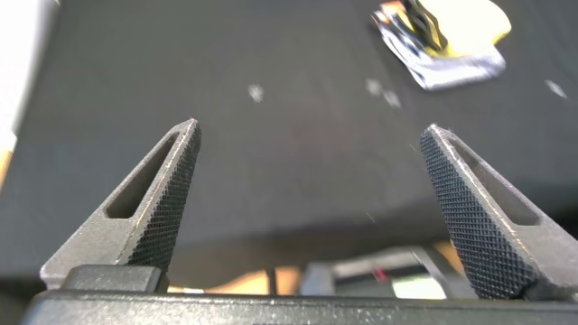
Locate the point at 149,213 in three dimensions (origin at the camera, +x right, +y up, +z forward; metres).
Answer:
(-0.037, -0.014, 0.080)

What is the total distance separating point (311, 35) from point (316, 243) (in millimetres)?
414

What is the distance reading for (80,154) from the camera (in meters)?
0.415

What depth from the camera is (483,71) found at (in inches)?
21.32

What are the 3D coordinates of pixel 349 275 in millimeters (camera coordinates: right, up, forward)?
(80, -139, 354)

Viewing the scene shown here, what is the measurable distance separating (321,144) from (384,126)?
11.3 cm

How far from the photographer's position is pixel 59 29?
54.8cm

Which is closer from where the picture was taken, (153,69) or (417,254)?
(417,254)

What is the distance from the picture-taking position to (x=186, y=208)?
0.387m

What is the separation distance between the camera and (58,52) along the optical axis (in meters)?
0.516

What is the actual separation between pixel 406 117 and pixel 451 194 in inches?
16.79

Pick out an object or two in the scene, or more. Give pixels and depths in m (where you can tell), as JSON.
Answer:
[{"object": "grey towel", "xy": [452, 67], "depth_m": 0.536}, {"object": "yellow towel", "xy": [465, 22]}]

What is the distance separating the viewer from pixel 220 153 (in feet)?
1.415

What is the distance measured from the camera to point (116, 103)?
0.465 metres

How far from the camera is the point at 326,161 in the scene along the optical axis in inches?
17.22

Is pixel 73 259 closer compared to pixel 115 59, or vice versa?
pixel 73 259

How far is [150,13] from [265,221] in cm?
49.8
